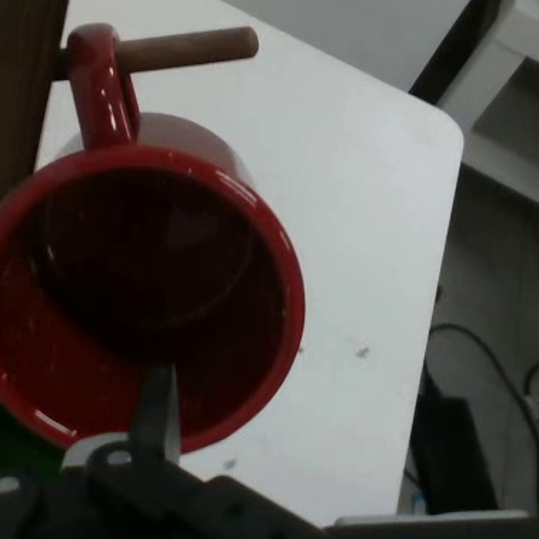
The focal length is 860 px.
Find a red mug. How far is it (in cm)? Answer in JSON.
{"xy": [137, 255], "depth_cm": 32.8}
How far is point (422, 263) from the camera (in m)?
0.64
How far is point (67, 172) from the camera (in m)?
0.23
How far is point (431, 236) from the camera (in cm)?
66.0
